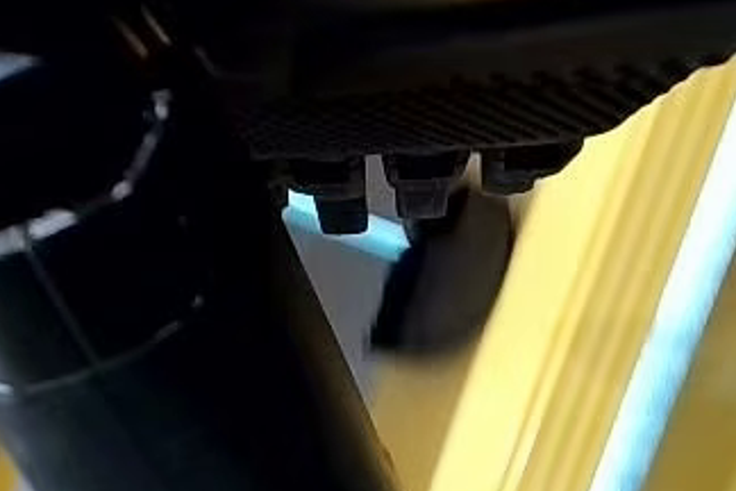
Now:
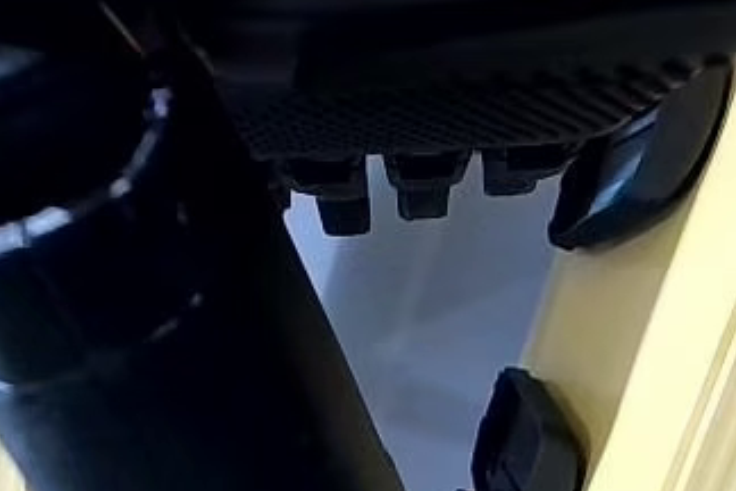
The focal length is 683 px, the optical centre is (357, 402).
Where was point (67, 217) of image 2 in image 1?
on the gripper
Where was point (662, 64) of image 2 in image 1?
on the gripper
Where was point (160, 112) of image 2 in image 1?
on the gripper
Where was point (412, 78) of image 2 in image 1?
on the gripper
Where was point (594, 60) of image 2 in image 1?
on the gripper
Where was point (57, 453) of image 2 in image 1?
on the gripper
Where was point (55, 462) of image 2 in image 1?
on the gripper
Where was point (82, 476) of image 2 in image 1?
on the gripper
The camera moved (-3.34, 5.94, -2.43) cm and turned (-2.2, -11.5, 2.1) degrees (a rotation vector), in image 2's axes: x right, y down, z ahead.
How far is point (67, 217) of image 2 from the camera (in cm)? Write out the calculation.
In image 1: it moves with the camera, so can't triangulate
Depth by eye ≈ 4.9 cm
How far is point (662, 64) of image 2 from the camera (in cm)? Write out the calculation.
In image 1: it moves with the camera, so can't triangulate
Depth by eye ≈ 6.1 cm
